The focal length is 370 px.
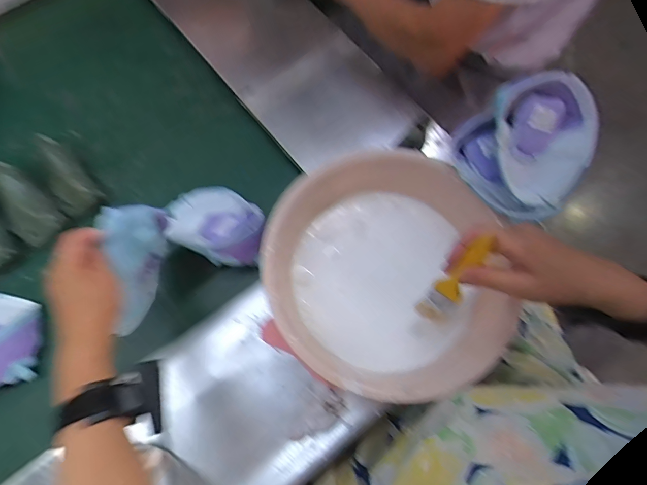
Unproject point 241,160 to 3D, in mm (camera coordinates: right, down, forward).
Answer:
(-154, -155, 705)

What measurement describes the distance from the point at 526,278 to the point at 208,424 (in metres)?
0.439

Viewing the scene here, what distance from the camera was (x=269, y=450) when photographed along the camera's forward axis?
498 mm

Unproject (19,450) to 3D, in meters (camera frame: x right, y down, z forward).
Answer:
(-0.442, 0.303, 0.540)

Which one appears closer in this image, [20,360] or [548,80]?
[548,80]

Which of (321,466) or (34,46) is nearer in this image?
(321,466)

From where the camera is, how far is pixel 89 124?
69.4 cm

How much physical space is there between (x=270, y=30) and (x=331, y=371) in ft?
2.720

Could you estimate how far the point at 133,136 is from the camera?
2.309 feet

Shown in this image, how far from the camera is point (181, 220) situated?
0.619 metres

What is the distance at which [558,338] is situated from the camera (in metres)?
0.570

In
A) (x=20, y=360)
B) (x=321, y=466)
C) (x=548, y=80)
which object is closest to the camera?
(x=548, y=80)

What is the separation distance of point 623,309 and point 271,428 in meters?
0.428

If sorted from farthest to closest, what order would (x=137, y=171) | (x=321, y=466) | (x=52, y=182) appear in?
1. (x=137, y=171)
2. (x=52, y=182)
3. (x=321, y=466)

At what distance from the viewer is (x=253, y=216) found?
1.880 ft

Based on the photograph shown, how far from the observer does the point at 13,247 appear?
59.0 centimetres

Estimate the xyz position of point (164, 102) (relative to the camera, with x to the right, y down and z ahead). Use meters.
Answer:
(-0.305, -0.270, 0.716)

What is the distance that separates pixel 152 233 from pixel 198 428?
10.68 inches

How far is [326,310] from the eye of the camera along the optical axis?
1.691ft

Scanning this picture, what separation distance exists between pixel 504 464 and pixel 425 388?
0.498 ft

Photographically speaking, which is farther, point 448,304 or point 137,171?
point 137,171

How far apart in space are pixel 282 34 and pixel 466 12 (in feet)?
1.486

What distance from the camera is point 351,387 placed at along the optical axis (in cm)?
41.1
